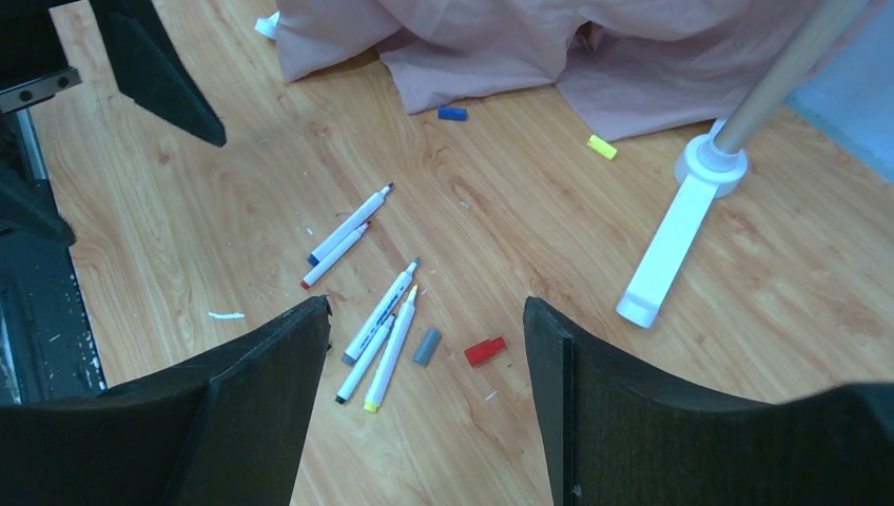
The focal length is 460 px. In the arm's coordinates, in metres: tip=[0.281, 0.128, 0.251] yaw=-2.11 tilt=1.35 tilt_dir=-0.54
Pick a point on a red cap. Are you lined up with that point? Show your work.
Red cap: pixel (479, 352)
Spot straight below the gripper: (436, 412)
Offset right in the image ≈ 0.035 m
Offset up in the image ≈ 0.045 m
Image right, in the arm's axes = (cos(yaw), sin(yaw)) = (cos(-2.11), sin(-2.11)) = (-0.513, -0.858)
Image up, in the arm's axes = (-sin(yaw), cos(yaw)) = (0.858, -0.513)
Move = offset right * image right + offset up * image up = 0.035 * (-0.513, -0.858) + 0.045 * (0.858, -0.513) = (0.021, -0.053) m
New position = tip + move = (0.281, 0.128) + (0.021, -0.053) = (0.302, 0.075) m
Length of the move = sqrt(0.021^2 + (-0.053)^2) = 0.057 m
Lined up (within 0.02 m)? 0.057 >= 0.02, so no
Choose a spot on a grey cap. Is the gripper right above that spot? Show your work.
Grey cap: pixel (423, 353)
Spot straight below the gripper: (436, 412)
Offset right in the image ≈ -0.011 m
Offset up in the image ≈ 0.045 m
Image right, in the arm's axes = (cos(yaw), sin(yaw)) = (cos(-2.11), sin(-2.11)) = (-0.513, -0.858)
Image up, in the arm's axes = (-sin(yaw), cos(yaw)) = (0.858, -0.513)
Move = offset right * image right + offset up * image up = -0.011 * (-0.513, -0.858) + 0.045 * (0.858, -0.513) = (0.044, -0.014) m
New position = tip + move = (0.281, 0.128) + (0.044, -0.014) = (0.325, 0.114) m
Length of the move = sqrt(0.044^2 + (-0.014)^2) = 0.046 m
Lined up (within 0.02 m)? 0.046 >= 0.02, so no
